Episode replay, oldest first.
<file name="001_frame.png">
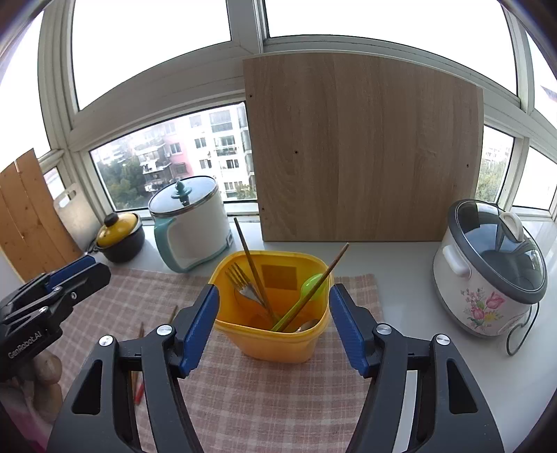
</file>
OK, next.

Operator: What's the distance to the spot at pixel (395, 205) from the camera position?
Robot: 41.5 centimeters.
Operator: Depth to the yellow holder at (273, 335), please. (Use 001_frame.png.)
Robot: 18.7 centimeters.
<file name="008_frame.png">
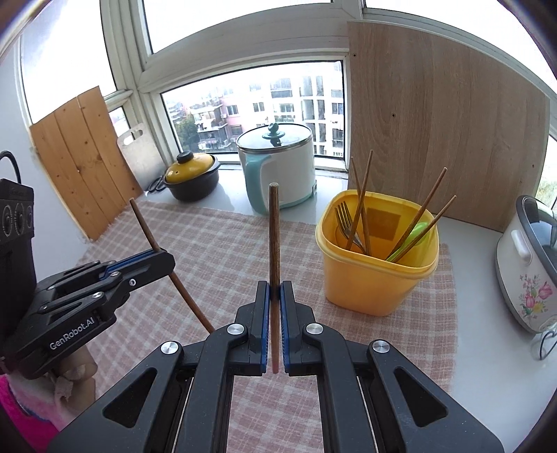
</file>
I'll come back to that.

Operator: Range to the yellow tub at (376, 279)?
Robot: 20.3 centimeters.
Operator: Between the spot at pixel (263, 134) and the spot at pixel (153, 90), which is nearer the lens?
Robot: The spot at pixel (263, 134).
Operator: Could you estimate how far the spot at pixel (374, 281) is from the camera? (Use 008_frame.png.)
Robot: 20.7 centimeters.
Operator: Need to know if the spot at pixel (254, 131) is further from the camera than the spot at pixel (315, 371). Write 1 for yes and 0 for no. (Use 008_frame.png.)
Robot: 1
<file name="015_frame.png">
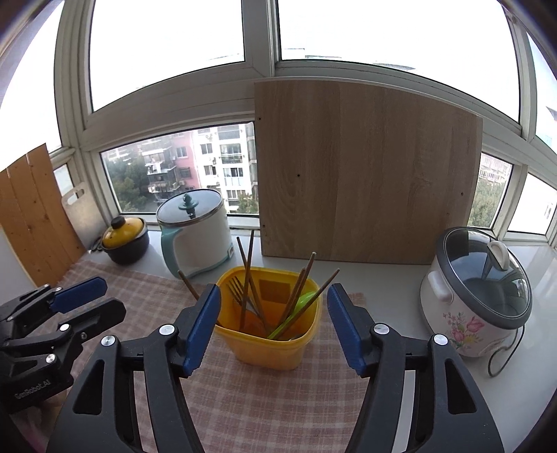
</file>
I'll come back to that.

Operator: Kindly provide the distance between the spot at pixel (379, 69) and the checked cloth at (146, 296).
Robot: 77.0 centimeters.
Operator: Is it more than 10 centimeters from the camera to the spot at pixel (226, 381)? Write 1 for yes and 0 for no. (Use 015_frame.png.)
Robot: 1
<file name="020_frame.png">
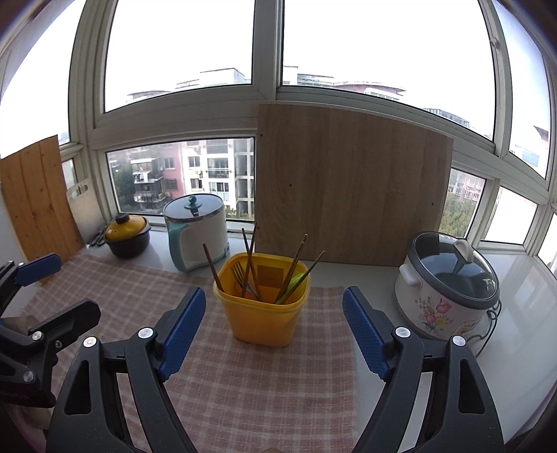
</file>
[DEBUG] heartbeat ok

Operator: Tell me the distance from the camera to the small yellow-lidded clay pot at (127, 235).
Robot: 52.3 centimeters.
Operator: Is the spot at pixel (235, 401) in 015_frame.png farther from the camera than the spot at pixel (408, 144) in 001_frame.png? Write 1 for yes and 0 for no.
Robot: 0
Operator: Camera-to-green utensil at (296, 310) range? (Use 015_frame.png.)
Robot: 28.0 centimeters.
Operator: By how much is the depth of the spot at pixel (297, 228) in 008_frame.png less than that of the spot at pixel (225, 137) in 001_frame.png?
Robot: 8.1 centimeters.
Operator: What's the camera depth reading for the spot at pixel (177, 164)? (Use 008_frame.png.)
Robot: 53.0 centimeters.
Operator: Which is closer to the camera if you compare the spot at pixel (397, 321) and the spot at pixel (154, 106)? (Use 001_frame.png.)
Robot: The spot at pixel (397, 321).
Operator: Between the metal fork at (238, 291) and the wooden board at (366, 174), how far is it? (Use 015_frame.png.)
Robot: 33.4 centimeters.
